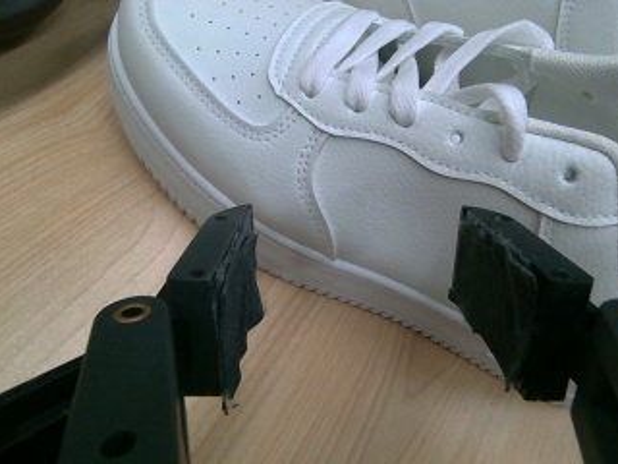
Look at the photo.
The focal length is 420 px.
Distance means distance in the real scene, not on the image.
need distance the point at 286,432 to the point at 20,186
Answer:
14.0 centimeters
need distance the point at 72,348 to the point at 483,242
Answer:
13.9 centimeters
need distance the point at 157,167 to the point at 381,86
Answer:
9.5 centimeters
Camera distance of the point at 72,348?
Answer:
14.7 centimeters
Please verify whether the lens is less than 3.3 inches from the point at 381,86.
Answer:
no
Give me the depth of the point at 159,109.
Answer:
15.4 centimeters
